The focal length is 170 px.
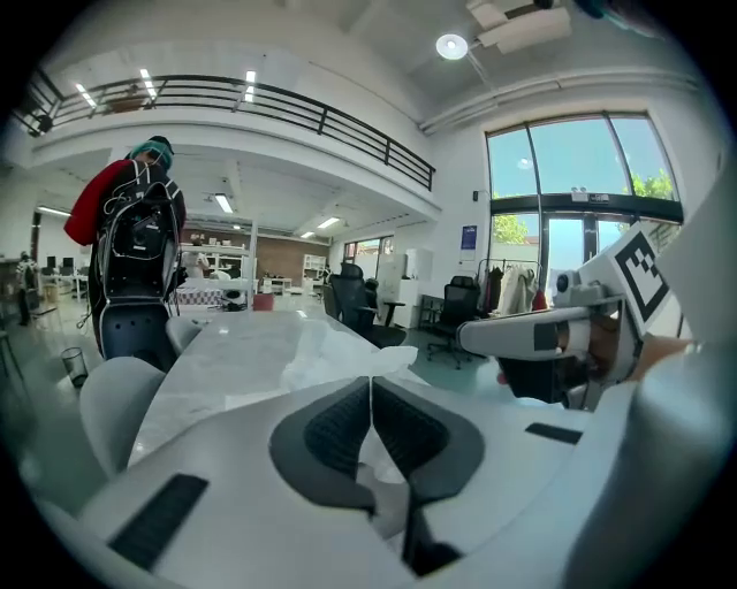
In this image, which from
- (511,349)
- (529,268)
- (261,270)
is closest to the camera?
(511,349)

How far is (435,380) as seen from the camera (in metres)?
1.71

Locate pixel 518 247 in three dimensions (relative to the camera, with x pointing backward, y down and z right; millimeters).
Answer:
(-2423, -798, 2626)

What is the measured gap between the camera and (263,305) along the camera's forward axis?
2342mm

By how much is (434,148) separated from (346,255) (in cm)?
381.3

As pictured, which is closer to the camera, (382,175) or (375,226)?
(382,175)

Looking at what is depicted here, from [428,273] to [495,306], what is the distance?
156.7cm

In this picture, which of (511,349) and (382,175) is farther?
(382,175)

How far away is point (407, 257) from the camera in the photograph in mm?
3764

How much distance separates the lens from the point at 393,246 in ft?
14.78

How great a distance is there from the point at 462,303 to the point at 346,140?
3146 millimetres

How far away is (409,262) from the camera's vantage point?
3.73 m

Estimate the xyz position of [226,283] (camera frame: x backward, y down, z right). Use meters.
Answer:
(-1.931, -0.131, -1.889)

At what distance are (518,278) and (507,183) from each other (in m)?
2.07

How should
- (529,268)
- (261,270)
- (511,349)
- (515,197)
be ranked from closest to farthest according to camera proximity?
1. (511,349)
2. (529,268)
3. (515,197)
4. (261,270)

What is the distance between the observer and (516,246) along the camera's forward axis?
2.45 metres

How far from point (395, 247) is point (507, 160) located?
3.27 m

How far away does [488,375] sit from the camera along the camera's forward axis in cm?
177.1

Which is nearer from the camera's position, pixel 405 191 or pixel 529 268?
pixel 529 268

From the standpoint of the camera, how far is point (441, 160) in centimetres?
327.8

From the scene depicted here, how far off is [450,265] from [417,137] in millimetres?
3049

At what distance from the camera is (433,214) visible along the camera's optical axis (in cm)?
341.3

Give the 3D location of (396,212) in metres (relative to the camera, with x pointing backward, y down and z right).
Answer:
(-3.881, -1.940, 0.674)
